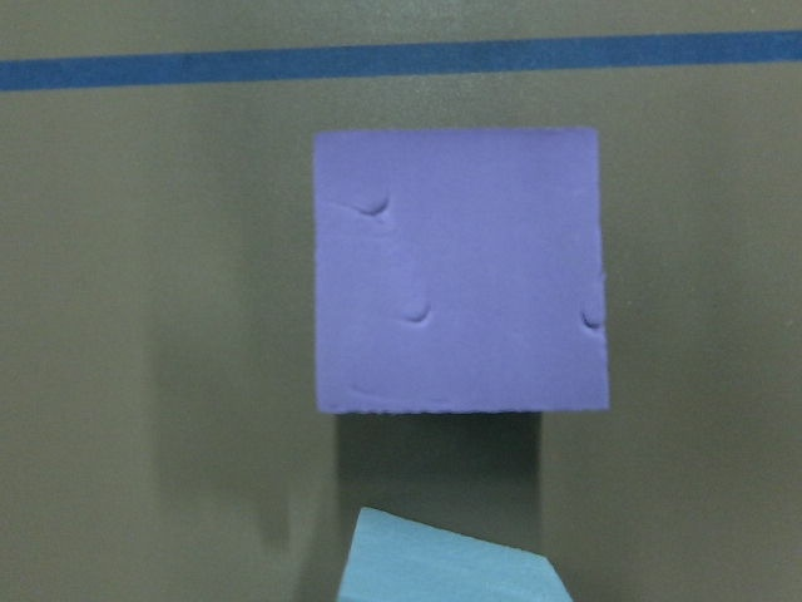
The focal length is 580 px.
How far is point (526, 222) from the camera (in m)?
0.122
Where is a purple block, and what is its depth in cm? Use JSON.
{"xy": [460, 282], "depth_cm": 12.2}
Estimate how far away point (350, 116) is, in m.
0.185
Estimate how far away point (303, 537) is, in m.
0.180
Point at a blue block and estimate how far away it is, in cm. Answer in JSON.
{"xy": [402, 561], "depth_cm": 14.8}
